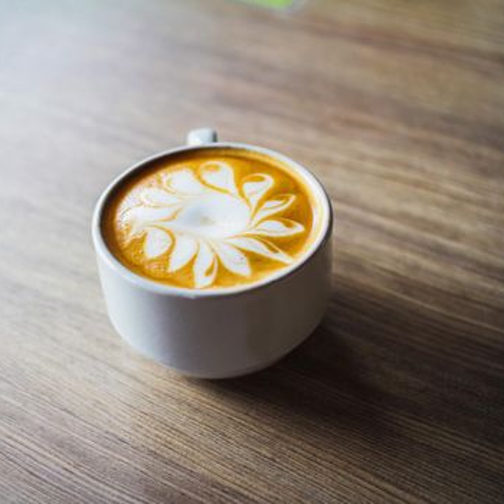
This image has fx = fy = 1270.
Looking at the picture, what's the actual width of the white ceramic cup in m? I'd say 0.098 metres.
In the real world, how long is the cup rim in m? Somewhere around 0.096 metres.
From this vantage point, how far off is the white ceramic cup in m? Roughly 0.488 metres from the viewpoint.
